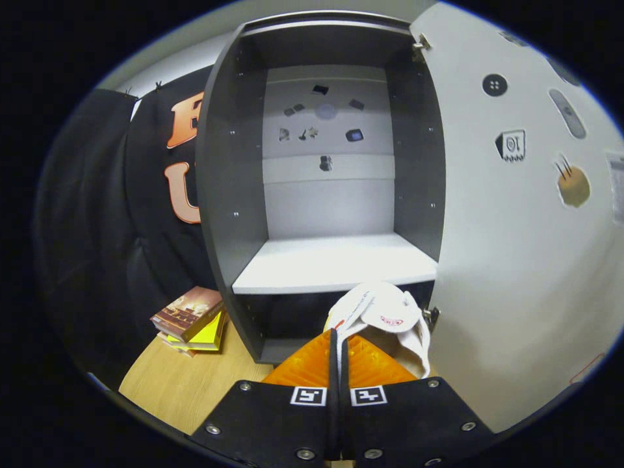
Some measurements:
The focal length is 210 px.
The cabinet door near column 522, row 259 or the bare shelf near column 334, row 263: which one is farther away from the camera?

the bare shelf

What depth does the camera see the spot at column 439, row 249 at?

30.7 centimeters

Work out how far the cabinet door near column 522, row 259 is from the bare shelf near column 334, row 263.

28.4 centimeters

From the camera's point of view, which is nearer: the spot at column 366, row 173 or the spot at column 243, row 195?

the spot at column 243, row 195

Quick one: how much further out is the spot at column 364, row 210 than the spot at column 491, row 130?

40.3 centimeters

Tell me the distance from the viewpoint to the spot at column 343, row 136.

49.4 centimeters

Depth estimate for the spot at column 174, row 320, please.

45.3 centimeters

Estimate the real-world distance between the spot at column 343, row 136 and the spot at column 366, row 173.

12.7 centimeters

